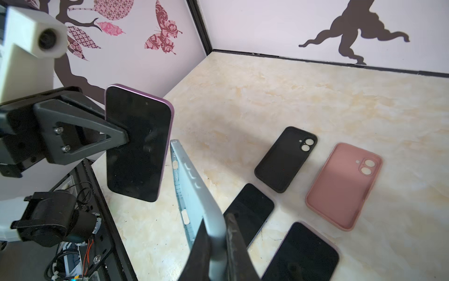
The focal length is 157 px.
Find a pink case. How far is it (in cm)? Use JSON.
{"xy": [343, 185], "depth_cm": 28.7}
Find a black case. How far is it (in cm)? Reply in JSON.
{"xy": [287, 158], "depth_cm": 35.0}
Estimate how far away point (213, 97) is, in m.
0.58
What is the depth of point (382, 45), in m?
0.41
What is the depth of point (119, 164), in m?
0.20
